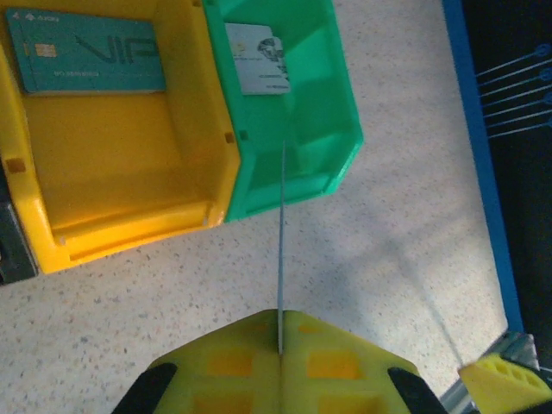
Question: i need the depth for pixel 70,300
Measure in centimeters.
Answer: 22.8 cm

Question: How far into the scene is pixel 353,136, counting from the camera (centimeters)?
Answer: 28.3 cm

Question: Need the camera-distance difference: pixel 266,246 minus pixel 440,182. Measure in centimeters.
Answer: -16.8 cm

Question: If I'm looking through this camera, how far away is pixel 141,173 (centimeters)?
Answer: 25.6 cm

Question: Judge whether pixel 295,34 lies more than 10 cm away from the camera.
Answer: yep

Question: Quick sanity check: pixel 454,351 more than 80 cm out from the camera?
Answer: nope

